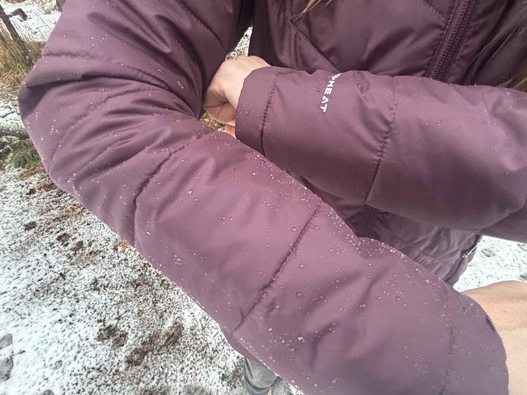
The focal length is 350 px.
the jacket sleeve cuff at pixel x=256, y=106 tip-to-tip length ... 10.5 cm.
the jacket sleeve cuff at pixel x=256, y=106 z-depth ... 44.6 cm.
